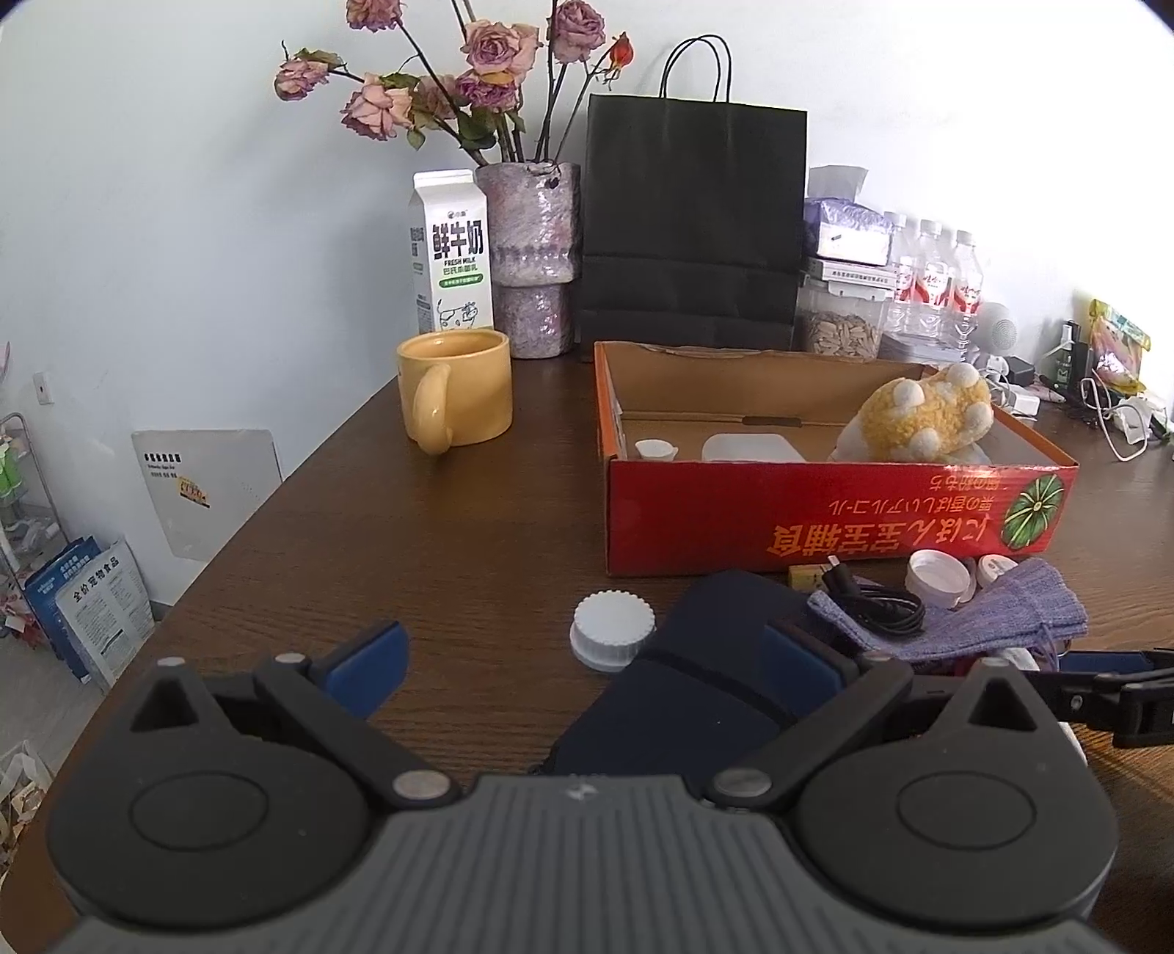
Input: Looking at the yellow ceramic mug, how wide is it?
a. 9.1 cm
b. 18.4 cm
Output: a
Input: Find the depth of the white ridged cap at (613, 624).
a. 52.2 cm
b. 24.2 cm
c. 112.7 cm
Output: b
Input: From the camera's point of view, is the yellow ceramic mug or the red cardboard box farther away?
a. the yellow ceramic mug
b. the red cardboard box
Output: a
